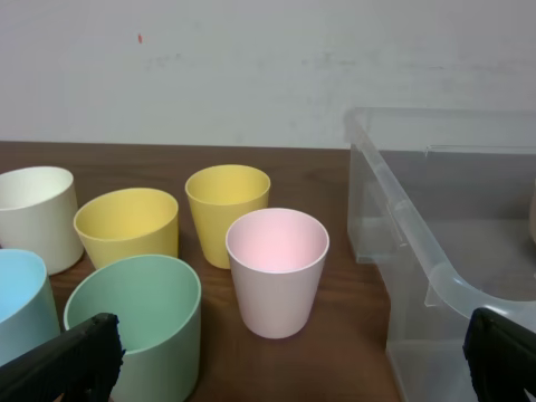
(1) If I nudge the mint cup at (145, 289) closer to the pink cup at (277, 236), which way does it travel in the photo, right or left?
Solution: right
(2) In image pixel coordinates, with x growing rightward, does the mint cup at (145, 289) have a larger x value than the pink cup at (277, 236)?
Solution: no
